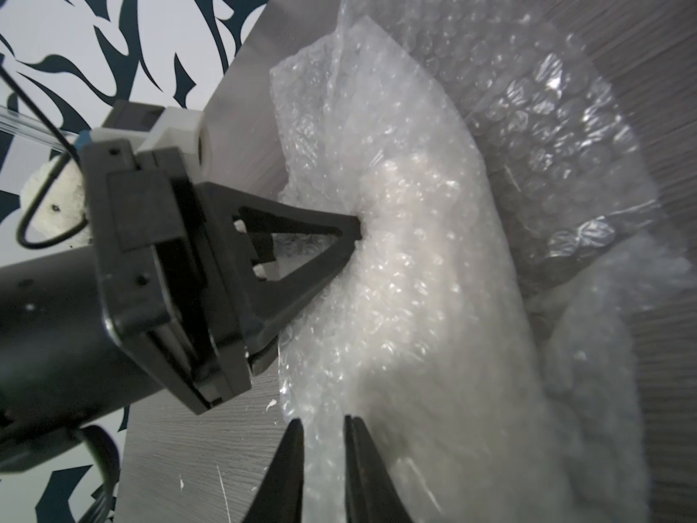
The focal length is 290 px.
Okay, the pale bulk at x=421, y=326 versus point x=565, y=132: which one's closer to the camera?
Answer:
the pale bulk at x=421, y=326
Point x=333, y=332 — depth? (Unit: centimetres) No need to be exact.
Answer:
12 cm
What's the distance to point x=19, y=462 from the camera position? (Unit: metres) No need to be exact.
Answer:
0.07 m
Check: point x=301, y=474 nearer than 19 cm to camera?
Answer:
yes
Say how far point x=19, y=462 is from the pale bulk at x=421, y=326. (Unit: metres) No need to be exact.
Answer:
0.12 m
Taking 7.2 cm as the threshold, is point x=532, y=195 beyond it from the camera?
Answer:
yes
